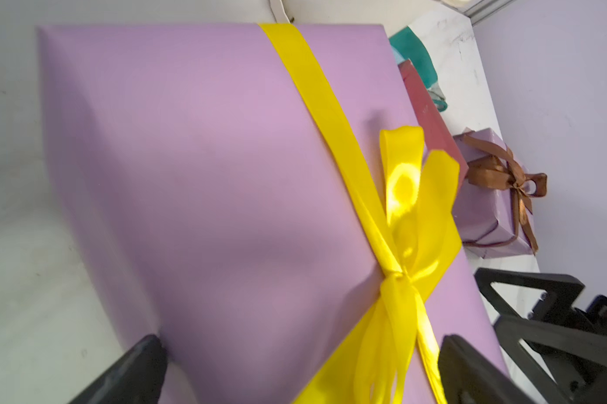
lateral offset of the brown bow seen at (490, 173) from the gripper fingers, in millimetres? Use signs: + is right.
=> 227
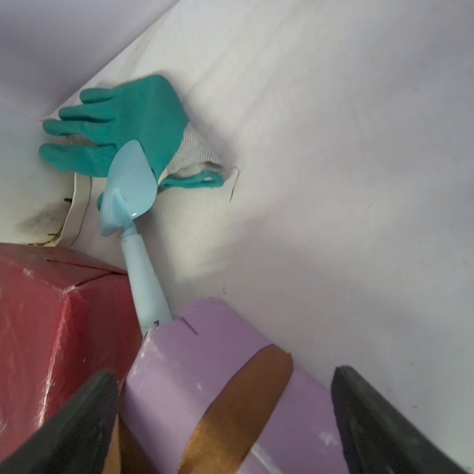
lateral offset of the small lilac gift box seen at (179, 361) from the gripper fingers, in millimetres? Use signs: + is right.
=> -19
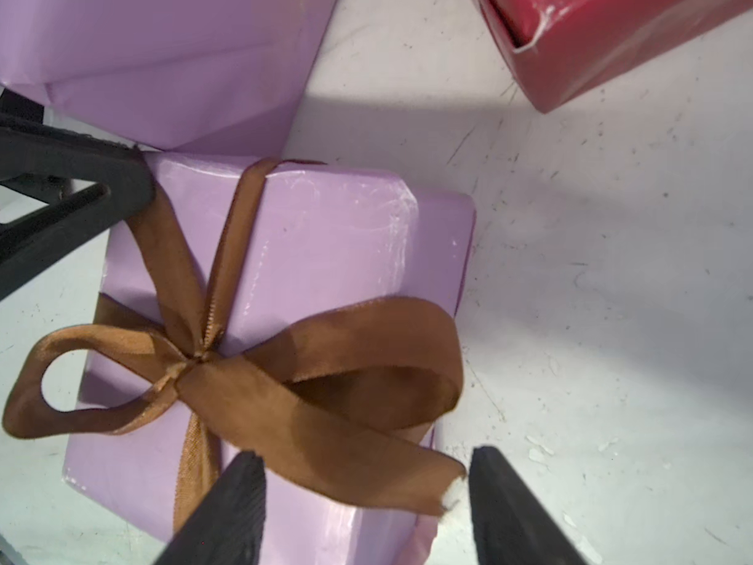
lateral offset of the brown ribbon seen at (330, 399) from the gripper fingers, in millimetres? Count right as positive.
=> -10
